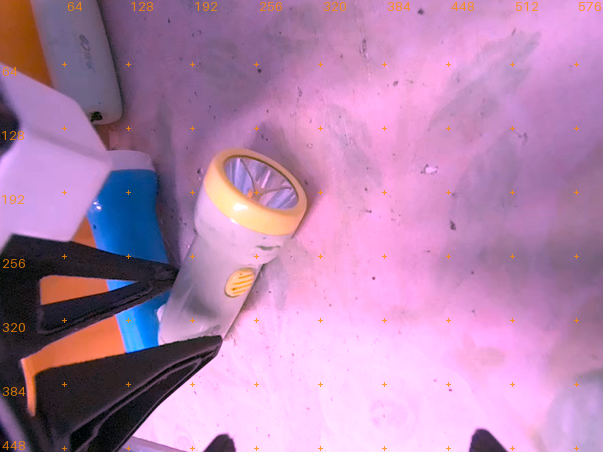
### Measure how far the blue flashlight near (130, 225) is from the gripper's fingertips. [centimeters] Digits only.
18

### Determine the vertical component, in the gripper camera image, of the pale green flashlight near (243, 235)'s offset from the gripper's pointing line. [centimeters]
2 up

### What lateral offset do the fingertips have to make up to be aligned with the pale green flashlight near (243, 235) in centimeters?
5 left

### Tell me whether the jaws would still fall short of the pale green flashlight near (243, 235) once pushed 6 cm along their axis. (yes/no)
yes

